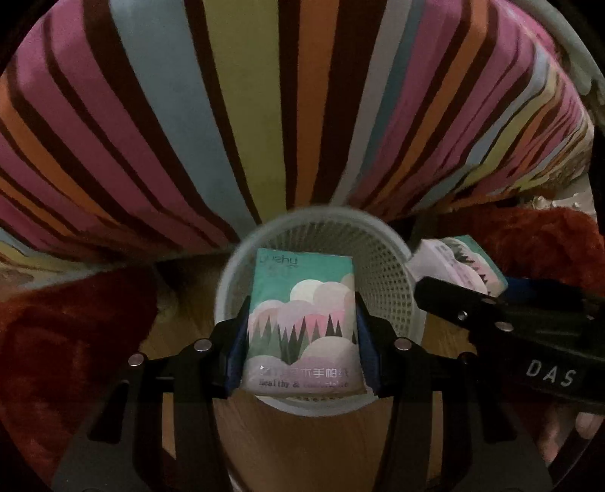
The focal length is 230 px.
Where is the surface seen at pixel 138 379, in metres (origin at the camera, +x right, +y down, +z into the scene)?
(-0.054, 0.044, 0.053)

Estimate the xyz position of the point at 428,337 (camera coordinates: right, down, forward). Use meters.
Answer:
(0.330, 0.238, 0.505)

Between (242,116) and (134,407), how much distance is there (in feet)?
0.457

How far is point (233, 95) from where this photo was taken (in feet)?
0.319

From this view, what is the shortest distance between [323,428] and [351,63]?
0.629m

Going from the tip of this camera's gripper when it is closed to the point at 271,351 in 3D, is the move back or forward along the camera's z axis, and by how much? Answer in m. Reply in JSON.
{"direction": "back", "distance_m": 0.042}

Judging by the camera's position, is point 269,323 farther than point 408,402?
Yes

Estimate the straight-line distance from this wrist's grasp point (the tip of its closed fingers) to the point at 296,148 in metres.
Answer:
0.103

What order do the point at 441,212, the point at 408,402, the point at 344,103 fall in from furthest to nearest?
the point at 441,212 → the point at 344,103 → the point at 408,402

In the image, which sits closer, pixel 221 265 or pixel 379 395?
pixel 379 395

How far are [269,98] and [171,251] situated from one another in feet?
0.804

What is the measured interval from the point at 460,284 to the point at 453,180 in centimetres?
21.6

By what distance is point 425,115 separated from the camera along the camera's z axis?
133mm

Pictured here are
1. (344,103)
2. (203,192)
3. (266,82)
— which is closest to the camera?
(266,82)

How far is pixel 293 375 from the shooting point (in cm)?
8.3

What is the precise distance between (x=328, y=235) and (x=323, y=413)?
0.236 metres

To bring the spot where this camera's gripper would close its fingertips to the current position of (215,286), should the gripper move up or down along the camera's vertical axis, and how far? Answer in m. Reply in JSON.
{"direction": "down", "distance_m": 0.050}

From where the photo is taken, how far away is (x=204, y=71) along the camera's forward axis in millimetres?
78

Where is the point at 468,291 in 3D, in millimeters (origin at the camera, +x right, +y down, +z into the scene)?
(76, 21, 85)

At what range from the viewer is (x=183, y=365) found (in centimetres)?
6.4

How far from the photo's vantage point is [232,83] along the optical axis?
90 mm

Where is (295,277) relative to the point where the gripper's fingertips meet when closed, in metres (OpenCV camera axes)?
(-0.003, -0.020, -0.021)

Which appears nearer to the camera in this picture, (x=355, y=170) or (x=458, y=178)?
(x=355, y=170)

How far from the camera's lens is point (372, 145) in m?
0.161

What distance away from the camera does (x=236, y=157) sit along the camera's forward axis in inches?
5.56

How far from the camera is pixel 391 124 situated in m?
0.140

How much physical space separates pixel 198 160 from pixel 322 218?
16.7cm
